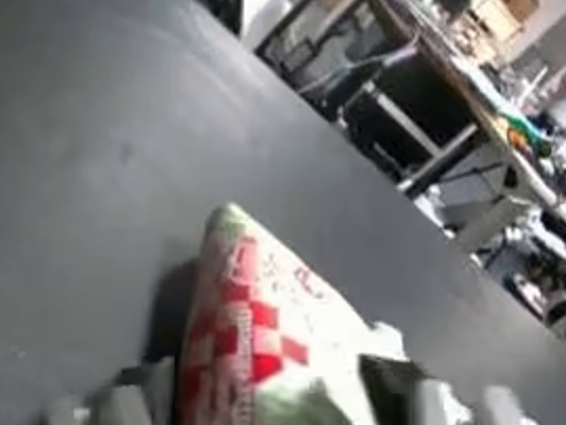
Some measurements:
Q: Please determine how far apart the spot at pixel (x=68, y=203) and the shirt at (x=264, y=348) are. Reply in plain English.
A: The straight-line distance between the spot at pixel (x=68, y=203) and the shirt at (x=264, y=348) is 10.0 cm.
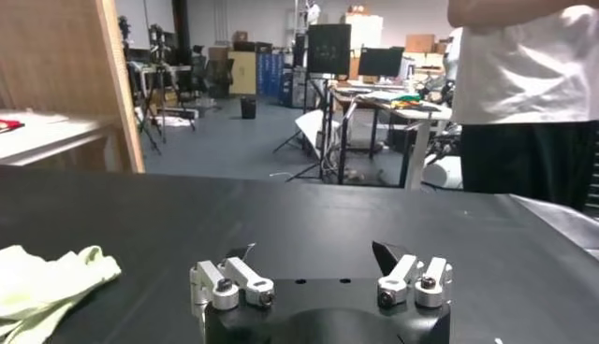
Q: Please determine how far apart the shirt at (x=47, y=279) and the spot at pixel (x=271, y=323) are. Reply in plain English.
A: The straight-line distance between the shirt at (x=47, y=279) and the spot at pixel (x=271, y=323) is 31.8 cm.
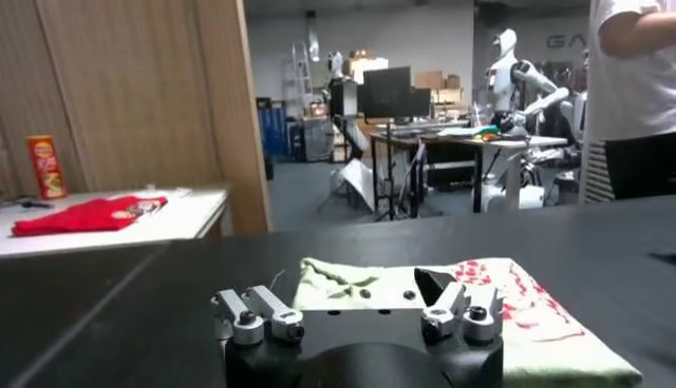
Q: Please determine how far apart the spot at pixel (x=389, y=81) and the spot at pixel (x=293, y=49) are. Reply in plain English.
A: The straight-line distance between the spot at pixel (x=389, y=81) and the spot at pixel (x=293, y=49) is 559.6 cm.
